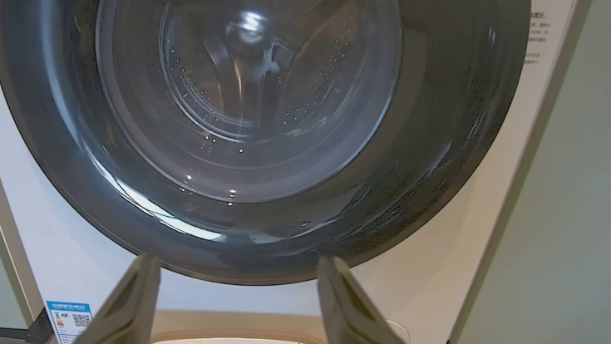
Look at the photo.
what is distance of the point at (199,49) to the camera around 413 mm
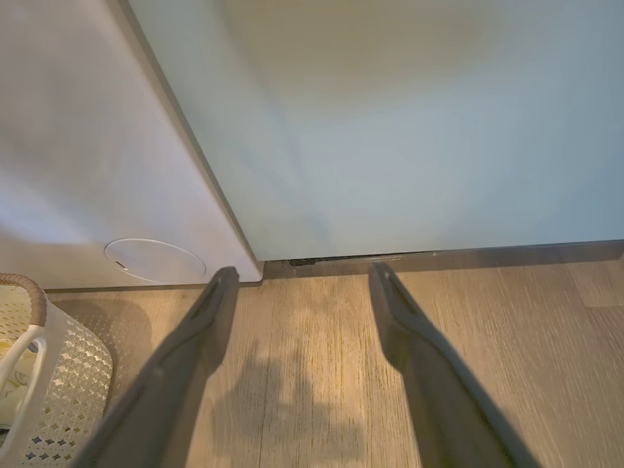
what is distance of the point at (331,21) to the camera around 152 mm
